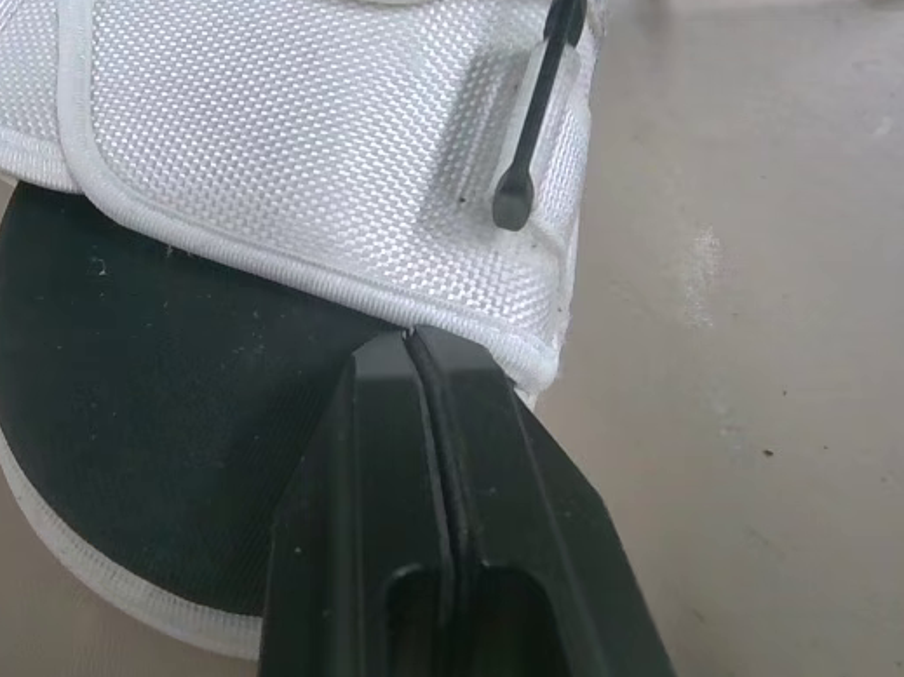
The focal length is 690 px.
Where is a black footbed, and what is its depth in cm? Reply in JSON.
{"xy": [162, 380], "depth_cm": 10.0}
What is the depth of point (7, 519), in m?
0.094
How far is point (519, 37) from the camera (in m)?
0.115
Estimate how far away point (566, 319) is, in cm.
11.5
